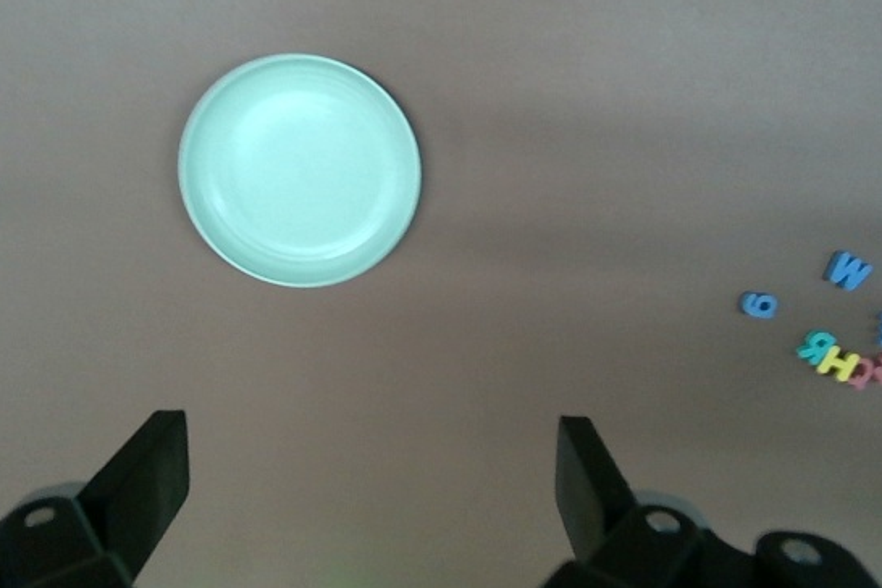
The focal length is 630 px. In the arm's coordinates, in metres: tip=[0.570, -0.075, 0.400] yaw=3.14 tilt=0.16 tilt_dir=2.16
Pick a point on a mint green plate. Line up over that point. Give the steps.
Mint green plate: pixel (299, 170)
Going straight down, the gripper lands at: (361, 183)
Offset right in the image ~ -0.053 m
Offset up in the image ~ 0.014 m
Image right, in the arm's axes = (cos(yaw), sin(yaw)) = (cos(3.14), sin(3.14)) = (-1.000, 0.002)
Image up, in the arm's axes = (-sin(yaw), cos(yaw)) = (-0.002, -1.000)
Move = offset right * image right + offset up * image up = -0.053 * (-1.000, 0.002) + 0.014 * (-0.002, -1.000) = (0.053, -0.014) m
Goal = tip + move = (0.570, -0.075) + (0.053, -0.014) = (0.623, -0.089) m
Distance to move = sqrt(0.053**2 + (-0.014)**2) = 0.055 m
Lined up already (within 0.02 m)? 0.055 >= 0.02, so no
